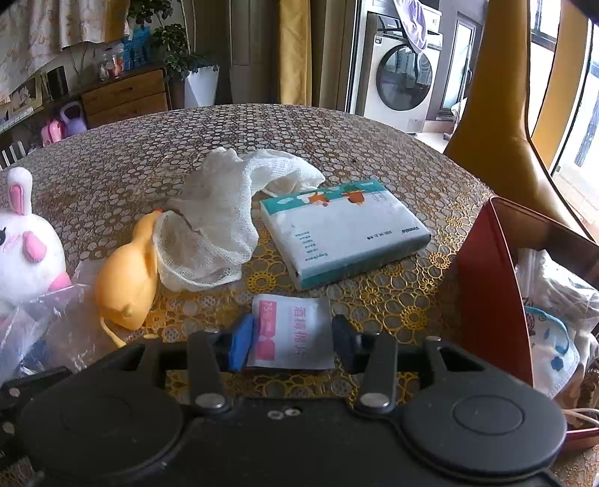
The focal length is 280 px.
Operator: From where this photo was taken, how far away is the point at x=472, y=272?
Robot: Around 6.9 inches
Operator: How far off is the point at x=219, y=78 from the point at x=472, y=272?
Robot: Around 70.4 inches
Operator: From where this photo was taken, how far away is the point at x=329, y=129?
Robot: Around 15.3 inches
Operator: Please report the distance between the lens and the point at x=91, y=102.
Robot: Around 41.7 inches
